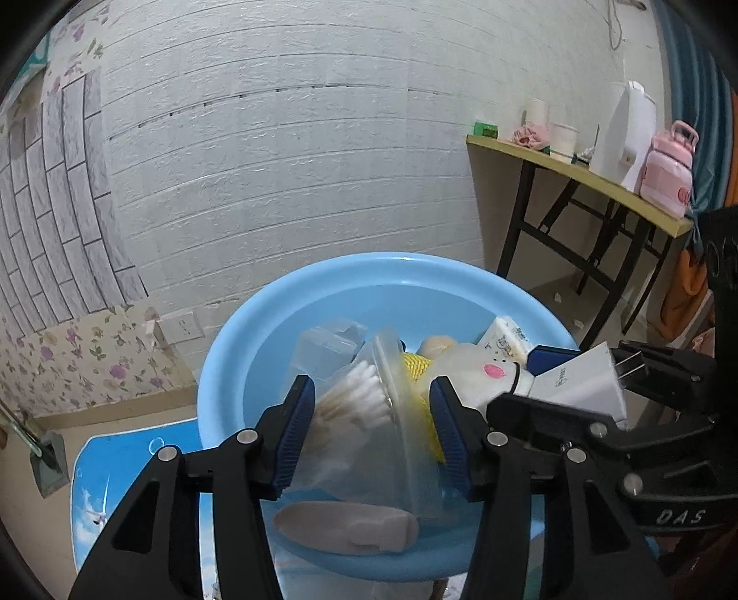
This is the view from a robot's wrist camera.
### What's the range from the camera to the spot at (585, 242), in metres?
1.170 m

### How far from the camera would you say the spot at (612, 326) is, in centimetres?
110.0 cm

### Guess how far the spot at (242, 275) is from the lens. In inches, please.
25.2 in

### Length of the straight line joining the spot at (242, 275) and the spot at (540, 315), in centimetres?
63.7 cm

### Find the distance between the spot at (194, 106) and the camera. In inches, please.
14.4 in

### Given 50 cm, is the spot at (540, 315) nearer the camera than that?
Yes

